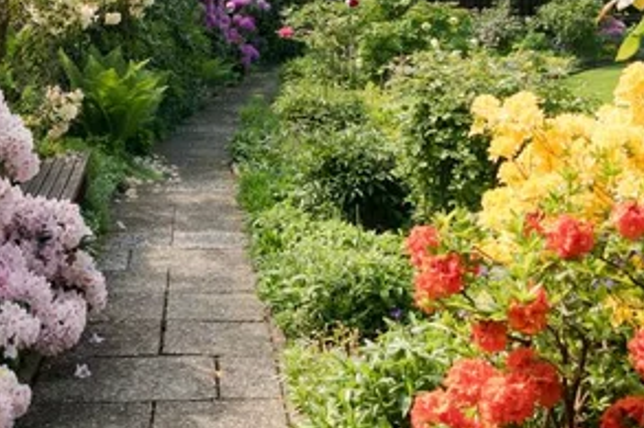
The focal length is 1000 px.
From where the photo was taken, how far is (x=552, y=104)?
657cm

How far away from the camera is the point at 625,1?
199cm

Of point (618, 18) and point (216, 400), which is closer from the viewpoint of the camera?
point (216, 400)

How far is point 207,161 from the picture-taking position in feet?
29.8

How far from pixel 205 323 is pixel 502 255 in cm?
236

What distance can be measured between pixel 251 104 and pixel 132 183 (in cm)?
374

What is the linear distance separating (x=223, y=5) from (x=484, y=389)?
11988mm

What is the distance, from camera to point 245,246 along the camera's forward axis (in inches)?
259

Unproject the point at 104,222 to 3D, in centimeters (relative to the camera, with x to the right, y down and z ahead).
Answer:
(-150, 6, 683)

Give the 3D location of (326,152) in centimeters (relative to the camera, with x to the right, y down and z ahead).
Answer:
(3, -42, 692)

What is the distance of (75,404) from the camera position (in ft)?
14.0

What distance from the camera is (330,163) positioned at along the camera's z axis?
697 cm

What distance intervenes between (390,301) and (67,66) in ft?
15.6

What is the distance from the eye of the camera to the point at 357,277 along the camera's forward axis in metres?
5.10

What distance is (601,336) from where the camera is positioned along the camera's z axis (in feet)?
9.64

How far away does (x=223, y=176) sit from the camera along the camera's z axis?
849 cm

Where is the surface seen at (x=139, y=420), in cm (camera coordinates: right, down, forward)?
(-76, 86, 416)

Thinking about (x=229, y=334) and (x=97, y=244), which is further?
(x=97, y=244)

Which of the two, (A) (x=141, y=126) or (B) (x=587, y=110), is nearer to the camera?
(B) (x=587, y=110)

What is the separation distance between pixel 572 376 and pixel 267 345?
2.11 m

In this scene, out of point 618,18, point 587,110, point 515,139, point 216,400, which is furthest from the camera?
point 618,18

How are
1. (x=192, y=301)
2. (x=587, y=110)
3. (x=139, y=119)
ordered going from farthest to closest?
(x=139, y=119), (x=587, y=110), (x=192, y=301)

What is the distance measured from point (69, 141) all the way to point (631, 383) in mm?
6121
